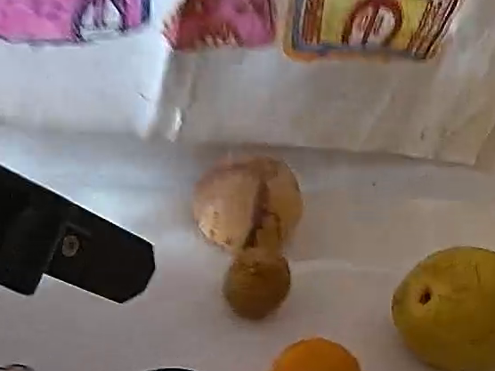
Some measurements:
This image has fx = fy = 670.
1. If the brown fruit seen at (257, 280) is going to bump into the green fruit seen at (465, 308) by moving sideways, it has to move which way in the picture, left or right?
right
2. Looking through the back of a transparency of this image, is the green fruit seen at (465, 308) on the left or right of the brown fruit seen at (257, 280)?
left
3. If the left arm grips the green fruit seen at (465, 308) across its width and the right arm grips the brown fruit seen at (257, 280) the same way, which arm's gripper is open narrower, right arm or left arm?
right arm
4. If held right in front of the wrist camera, which would block less of the view, the brown fruit seen at (257, 280) or the green fruit seen at (465, 308)?
the brown fruit
